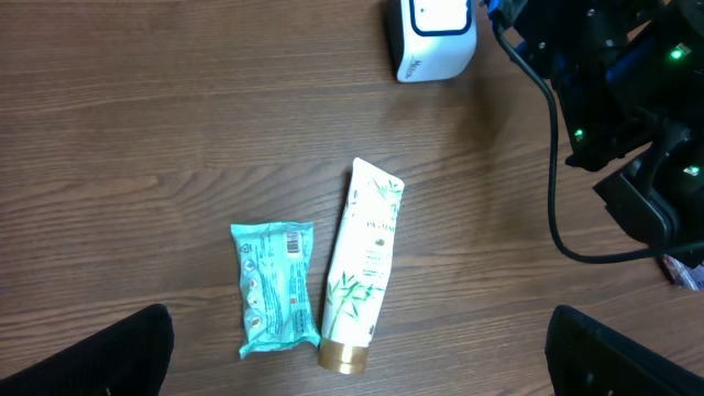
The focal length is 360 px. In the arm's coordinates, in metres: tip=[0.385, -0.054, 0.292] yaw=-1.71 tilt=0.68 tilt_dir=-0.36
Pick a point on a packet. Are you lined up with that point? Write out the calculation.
Packet: at (275, 243)
Spot straight below the gripper: (302, 287)
Error right in the picture ≈ -0.030 m
Error up in the picture ≈ 0.044 m
Picture right, in the arm's axes = (cos(yaw), sin(yaw)) = (cos(-1.71), sin(-1.71)) = (-0.139, -0.990)
Picture up, in the arm's axes = (-sin(yaw), cos(yaw)) = (0.990, -0.139)
Move = error right × picture right + error up × picture up = -0.030 × (-0.139, -0.990) + 0.044 × (0.990, -0.139) = (0.048, 0.024) m
Goal = tip + move = (0.385, -0.054) + (0.048, 0.024) = (0.433, -0.030) m
Distance to move = √(0.048² + 0.024²) = 0.054 m
Lined up (within 0.02 m)? 0.054 ≥ 0.02, so no
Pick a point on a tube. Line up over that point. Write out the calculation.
Tube: at (360, 267)
Spot straight below the gripper: (302, 287)
Error right in the picture ≈ 0.056 m
Error up in the picture ≈ 0.021 m
Picture right, in the arm's axes = (cos(yaw), sin(yaw)) = (cos(-1.71), sin(-1.71)) = (-0.139, -0.990)
Picture up, in the arm's axes = (-sin(yaw), cos(yaw)) = (0.990, -0.139)
Move = error right × picture right + error up × picture up = 0.056 × (-0.139, -0.990) + 0.021 × (0.990, -0.139) = (0.013, -0.058) m
Goal = tip + move = (0.385, -0.054) + (0.013, -0.058) = (0.398, -0.112) m
Distance to move = √(0.013² + (-0.058)²) = 0.059 m
Lined up to begin with (within 0.02 m)? 0.059 ≥ 0.02, so no
